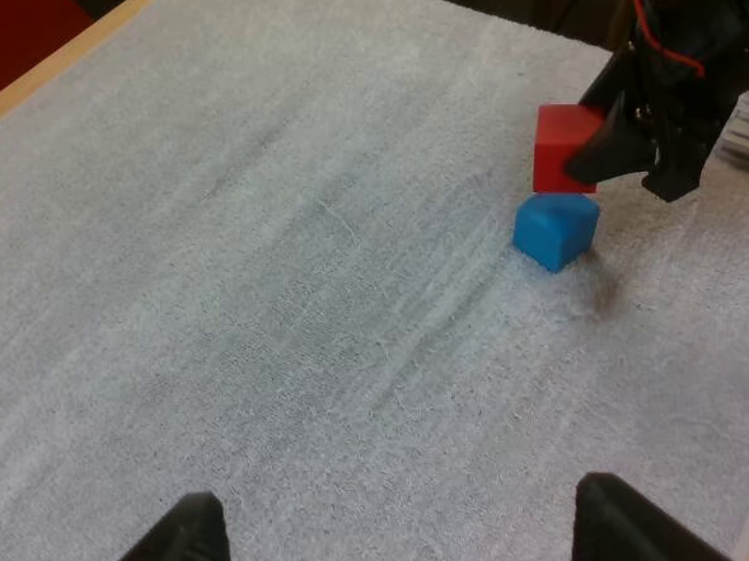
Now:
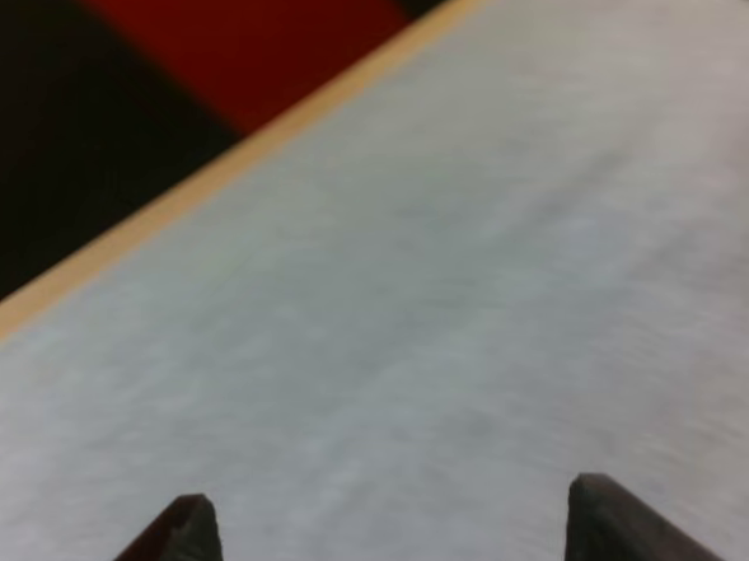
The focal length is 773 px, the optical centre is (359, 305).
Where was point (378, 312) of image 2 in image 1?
[55, 298]
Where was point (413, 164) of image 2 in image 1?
[79, 153]
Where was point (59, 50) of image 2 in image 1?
out of view
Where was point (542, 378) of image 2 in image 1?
[217, 331]
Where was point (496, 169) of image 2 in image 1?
[161, 149]
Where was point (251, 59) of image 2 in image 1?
out of view
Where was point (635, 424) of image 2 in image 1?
[299, 354]
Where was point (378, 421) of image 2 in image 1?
[63, 401]
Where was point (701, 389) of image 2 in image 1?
[350, 315]
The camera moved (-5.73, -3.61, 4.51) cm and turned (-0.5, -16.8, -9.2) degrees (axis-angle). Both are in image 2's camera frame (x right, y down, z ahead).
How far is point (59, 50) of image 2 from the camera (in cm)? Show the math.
In image 1: out of view, so can't triangulate
Depth by eye ~ 84.0 cm
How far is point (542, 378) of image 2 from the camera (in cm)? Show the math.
In image 1: (217, 331)
Lens distortion: small
Without the rotation = (217, 331) rotated by (0.5, 16.8, 9.2) degrees = (443, 319)
Shift in x = 443 - 542 = -99 px
Pixels from centre = 443 - 359 = 84 px
Depth = (focal length * move right - pixels from centre * move ahead) / shift = (773 * (-5.73) - 84 * 4.51) / (-99) = (-4429.29 - 378.84) / (-99) = -4808.13 / (-99) = 48.6 cm
